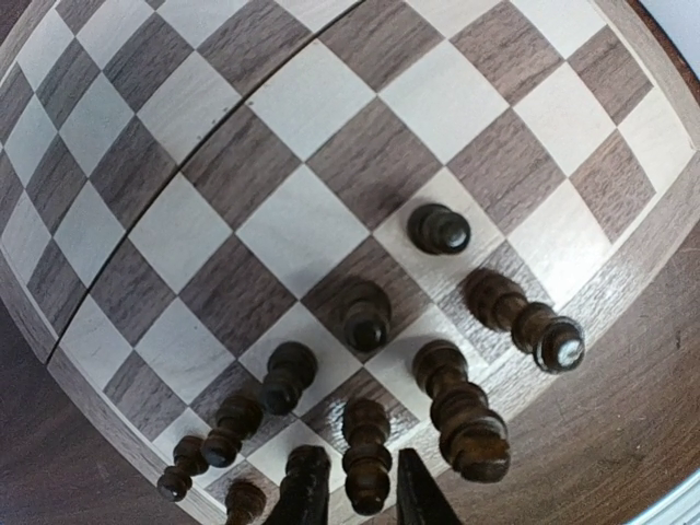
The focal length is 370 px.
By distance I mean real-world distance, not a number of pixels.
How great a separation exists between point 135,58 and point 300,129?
0.240 feet

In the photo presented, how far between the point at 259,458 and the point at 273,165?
0.345 ft

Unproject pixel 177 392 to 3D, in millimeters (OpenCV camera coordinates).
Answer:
(-67, 44, 120)

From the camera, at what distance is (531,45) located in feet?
0.32

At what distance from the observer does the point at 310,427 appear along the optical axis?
12.1cm

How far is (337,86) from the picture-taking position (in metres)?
0.10

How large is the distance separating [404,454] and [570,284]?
0.08 metres

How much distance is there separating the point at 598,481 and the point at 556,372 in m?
0.15

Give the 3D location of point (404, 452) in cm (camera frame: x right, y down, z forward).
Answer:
(1.2, 4.7, 8.8)

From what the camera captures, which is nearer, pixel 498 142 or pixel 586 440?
pixel 498 142

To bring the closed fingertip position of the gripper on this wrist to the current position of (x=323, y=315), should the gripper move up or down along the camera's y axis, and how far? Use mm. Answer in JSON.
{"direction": "up", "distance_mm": 40}

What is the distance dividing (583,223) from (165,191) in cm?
14.1

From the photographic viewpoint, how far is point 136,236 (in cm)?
11.2

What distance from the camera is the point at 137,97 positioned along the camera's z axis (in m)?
0.10

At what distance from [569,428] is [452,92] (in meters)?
0.15

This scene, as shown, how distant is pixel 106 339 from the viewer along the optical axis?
11.8cm

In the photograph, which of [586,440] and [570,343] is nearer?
[570,343]

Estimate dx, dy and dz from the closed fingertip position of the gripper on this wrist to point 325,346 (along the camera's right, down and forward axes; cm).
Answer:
(-1.2, -3.0, 2.3)

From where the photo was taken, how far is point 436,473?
0.410 feet

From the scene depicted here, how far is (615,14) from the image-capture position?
0.09m

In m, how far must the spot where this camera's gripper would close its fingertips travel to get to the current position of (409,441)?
0.03

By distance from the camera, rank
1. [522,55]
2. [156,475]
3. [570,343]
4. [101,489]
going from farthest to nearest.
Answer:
[101,489] > [156,475] > [522,55] > [570,343]

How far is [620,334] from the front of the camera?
0.456 ft

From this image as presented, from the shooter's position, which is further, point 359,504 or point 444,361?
point 444,361

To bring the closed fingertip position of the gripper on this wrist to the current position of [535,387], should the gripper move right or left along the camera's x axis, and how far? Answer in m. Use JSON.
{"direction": "right", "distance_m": 0.062}

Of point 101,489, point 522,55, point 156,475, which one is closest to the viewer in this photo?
point 522,55

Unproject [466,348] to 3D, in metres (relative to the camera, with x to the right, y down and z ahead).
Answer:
(0.035, 0.025, 0.116)
